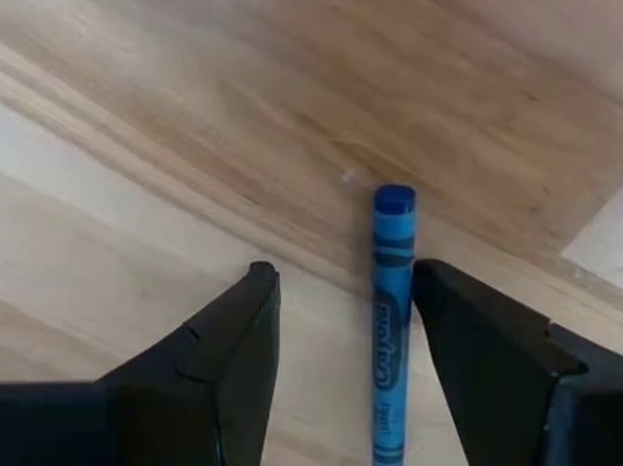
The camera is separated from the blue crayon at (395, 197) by 9.3 cm.
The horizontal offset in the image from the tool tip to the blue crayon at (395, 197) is 0.5 cm to the right.
